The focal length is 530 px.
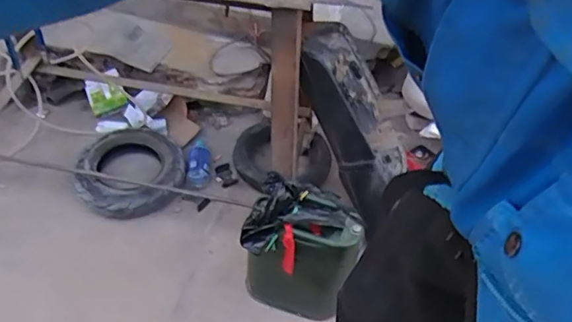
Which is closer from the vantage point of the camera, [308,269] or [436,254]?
[436,254]

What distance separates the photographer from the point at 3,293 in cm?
149.1

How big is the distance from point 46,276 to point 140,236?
11.48 inches

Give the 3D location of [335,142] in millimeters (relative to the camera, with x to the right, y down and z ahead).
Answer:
(131, -49, 1414)

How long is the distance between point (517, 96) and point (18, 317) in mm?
1539

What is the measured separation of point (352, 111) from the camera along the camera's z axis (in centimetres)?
143.5

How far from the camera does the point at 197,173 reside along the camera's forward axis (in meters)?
1.841

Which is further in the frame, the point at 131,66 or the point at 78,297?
the point at 131,66

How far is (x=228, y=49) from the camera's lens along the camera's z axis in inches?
87.34

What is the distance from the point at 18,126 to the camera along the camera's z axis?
2.051 m

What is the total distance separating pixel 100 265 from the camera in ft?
5.266

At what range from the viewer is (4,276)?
1541 mm

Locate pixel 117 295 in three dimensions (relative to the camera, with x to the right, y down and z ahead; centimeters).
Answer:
(-48.8, 39.0, 153.6)

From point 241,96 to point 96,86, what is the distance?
0.600 meters

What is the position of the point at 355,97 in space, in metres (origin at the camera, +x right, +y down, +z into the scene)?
(0.196, -0.179, 1.485)

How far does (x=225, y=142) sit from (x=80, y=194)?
0.557 m

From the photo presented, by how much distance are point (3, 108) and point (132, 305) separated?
3.355 feet

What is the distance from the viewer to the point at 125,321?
1468 mm

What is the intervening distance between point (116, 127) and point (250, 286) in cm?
91.4

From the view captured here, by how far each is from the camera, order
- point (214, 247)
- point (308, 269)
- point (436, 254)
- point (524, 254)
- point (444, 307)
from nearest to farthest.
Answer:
point (524, 254) < point (436, 254) < point (444, 307) < point (308, 269) < point (214, 247)

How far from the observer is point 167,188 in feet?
5.766

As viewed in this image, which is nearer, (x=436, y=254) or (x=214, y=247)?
(x=436, y=254)

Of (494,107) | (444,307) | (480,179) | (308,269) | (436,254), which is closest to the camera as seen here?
(494,107)
